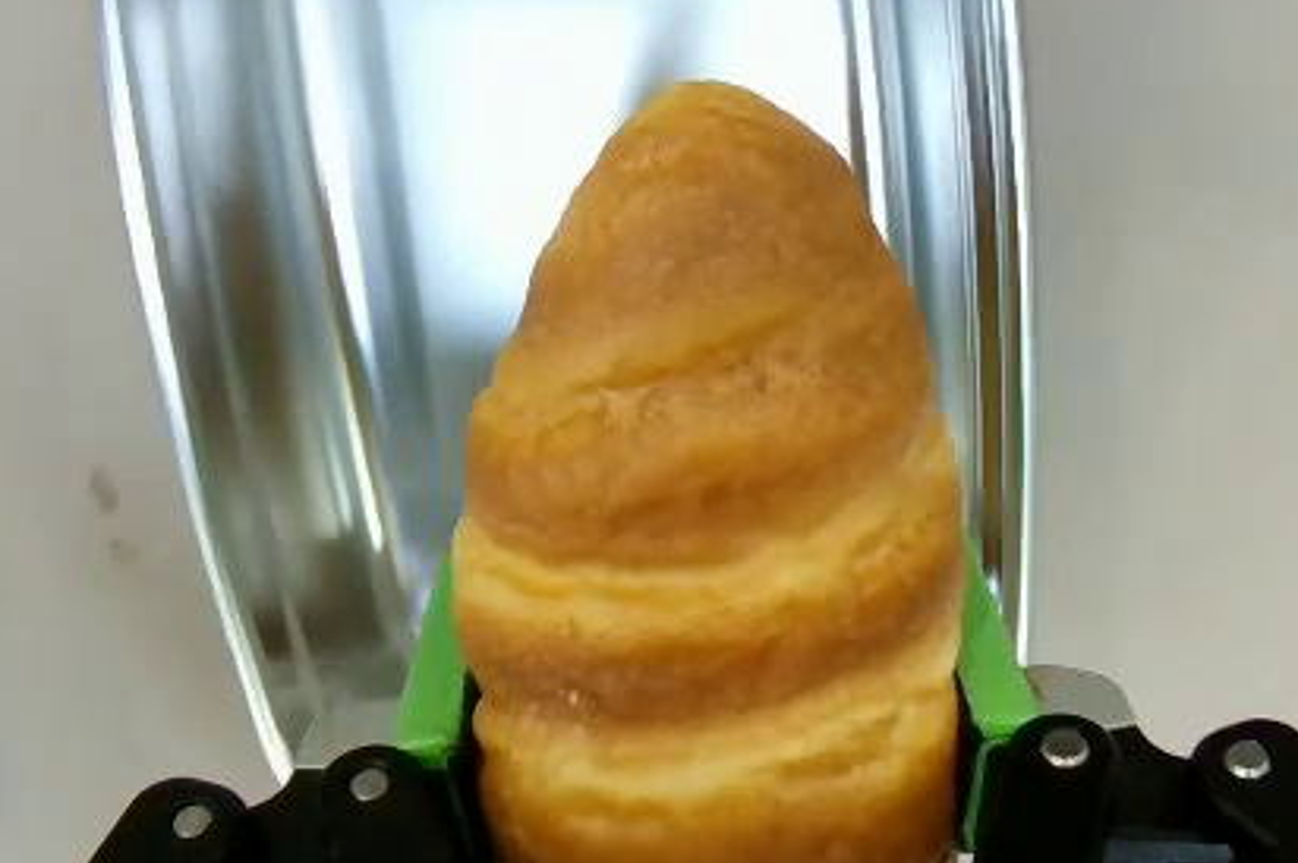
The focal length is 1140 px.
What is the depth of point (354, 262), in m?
0.210
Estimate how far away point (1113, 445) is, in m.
0.220
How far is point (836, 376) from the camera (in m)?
0.102
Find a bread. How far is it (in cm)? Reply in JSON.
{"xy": [710, 562], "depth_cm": 10.1}
